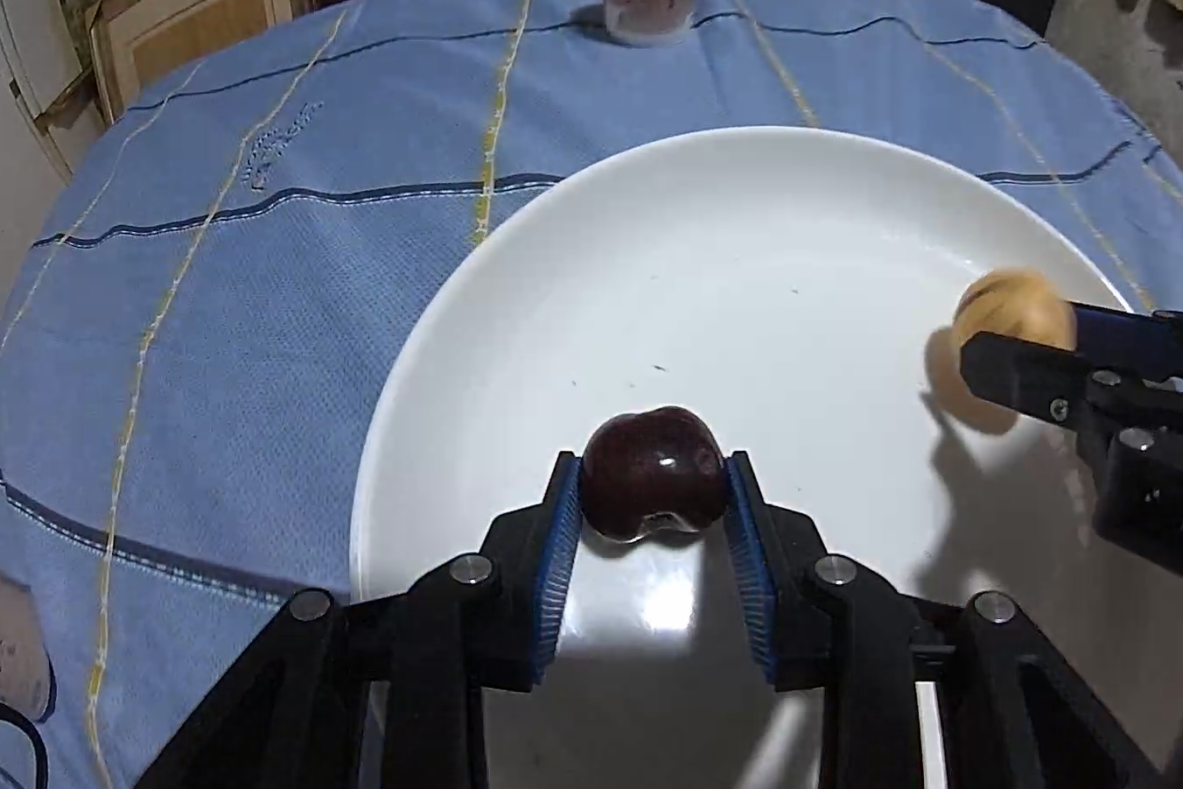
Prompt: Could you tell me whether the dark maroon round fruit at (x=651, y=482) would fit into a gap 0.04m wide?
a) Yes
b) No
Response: a

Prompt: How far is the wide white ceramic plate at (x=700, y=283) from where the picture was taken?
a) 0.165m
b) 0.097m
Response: a

